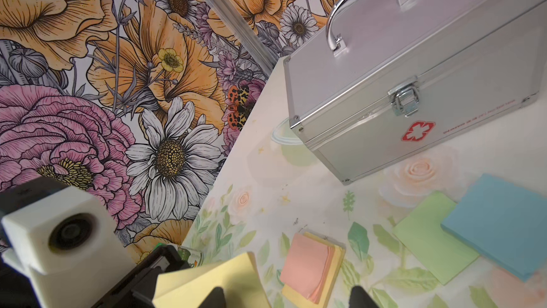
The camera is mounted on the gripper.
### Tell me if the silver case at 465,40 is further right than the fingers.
Yes

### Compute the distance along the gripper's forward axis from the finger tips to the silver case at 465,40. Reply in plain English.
The gripper's remaining advance to be level with the silver case at 465,40 is 6.8 in.

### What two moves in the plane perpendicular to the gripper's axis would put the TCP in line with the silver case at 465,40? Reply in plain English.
The alignment correction needed for the silver case at 465,40 in gripper coordinates is 6.7 in to the right and 4.1 in up.

